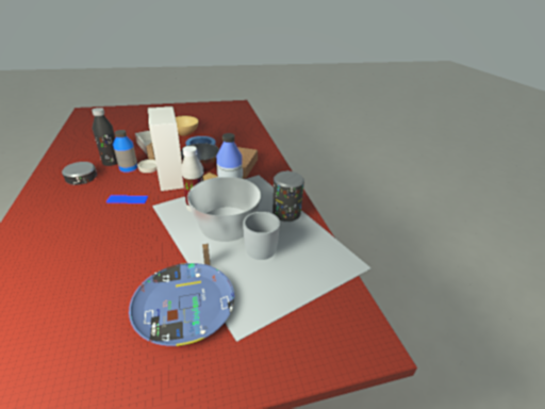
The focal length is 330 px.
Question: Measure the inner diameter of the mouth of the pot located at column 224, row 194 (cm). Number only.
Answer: 16.4

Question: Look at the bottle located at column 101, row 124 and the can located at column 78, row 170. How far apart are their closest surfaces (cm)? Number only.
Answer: 4.7

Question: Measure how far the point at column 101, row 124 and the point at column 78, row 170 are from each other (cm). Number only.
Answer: 15.3

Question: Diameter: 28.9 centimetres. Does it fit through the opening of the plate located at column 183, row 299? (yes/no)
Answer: no

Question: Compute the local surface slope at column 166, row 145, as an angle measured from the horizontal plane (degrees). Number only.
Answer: 90

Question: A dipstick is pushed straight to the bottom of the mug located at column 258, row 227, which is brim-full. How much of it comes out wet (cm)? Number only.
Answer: 7.5

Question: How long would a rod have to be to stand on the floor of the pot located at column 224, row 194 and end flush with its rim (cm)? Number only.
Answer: 8.0

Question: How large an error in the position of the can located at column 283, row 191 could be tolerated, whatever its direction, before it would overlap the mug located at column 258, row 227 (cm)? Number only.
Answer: 4.9

